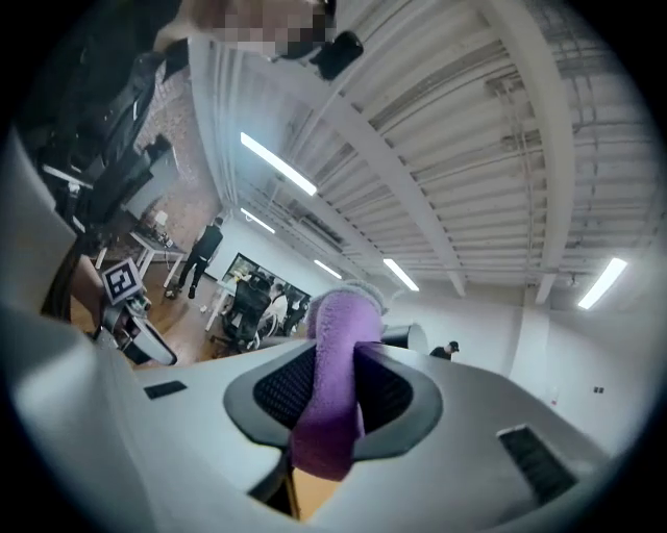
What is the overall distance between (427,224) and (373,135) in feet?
4.352

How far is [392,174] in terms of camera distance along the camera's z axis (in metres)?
1.579

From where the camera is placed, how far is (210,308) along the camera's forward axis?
2.645 meters

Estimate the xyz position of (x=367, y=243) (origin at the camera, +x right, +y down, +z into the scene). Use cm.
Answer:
(78.1, -44.0, 355.0)

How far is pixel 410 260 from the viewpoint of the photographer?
3.488m

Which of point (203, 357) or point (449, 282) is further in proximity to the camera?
point (449, 282)

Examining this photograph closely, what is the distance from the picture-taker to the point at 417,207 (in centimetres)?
180.1

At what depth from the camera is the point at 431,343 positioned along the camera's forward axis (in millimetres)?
2862

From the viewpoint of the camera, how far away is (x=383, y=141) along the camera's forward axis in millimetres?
1424

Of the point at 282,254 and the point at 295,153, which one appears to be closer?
the point at 295,153

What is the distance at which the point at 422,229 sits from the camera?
1.940 m

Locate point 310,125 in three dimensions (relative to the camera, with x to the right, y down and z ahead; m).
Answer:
(-0.297, -1.722, 1.579)

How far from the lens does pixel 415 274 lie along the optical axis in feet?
12.707

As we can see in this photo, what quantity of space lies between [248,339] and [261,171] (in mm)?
3288

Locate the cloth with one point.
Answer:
(335, 374)

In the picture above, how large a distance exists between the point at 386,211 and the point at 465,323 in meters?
2.808

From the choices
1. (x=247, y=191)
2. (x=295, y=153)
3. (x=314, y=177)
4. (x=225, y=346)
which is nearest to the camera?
(x=225, y=346)

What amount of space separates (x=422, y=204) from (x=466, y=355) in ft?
9.653
